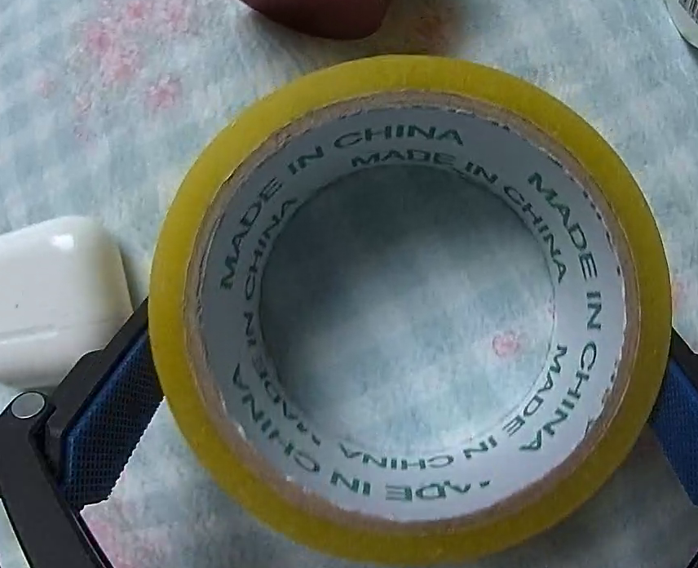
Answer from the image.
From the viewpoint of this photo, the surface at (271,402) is 0.121 m away.
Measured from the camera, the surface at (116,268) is 0.134 m away.
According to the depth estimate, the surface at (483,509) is 0.091 m from the camera.
